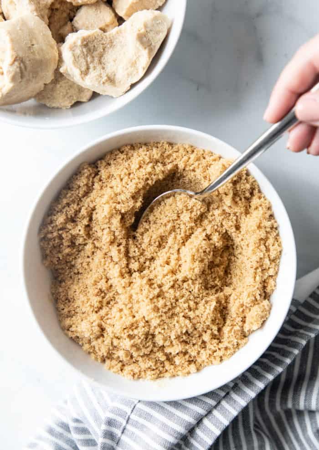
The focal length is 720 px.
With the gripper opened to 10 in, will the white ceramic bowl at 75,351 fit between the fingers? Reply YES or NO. YES
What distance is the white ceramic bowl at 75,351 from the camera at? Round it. 16 in
